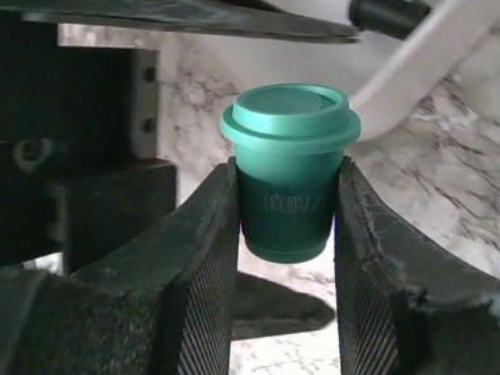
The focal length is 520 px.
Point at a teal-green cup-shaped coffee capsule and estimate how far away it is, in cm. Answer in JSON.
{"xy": [290, 132], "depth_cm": 12.3}
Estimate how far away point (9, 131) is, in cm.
15.5
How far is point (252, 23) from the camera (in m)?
0.147
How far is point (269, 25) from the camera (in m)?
0.147
